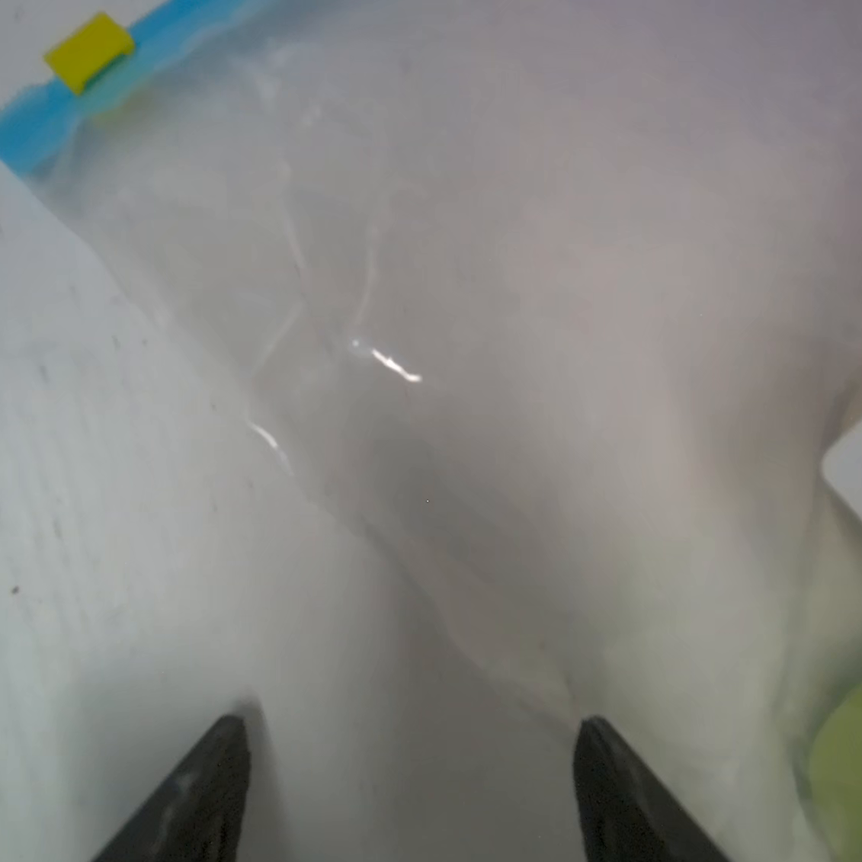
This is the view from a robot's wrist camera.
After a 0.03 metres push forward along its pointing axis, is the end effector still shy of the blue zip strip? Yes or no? yes
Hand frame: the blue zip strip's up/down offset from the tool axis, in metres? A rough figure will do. You need 0.10 metres up.
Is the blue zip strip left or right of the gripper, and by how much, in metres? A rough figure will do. Roughly 0.07 metres to the left for the blue zip strip.
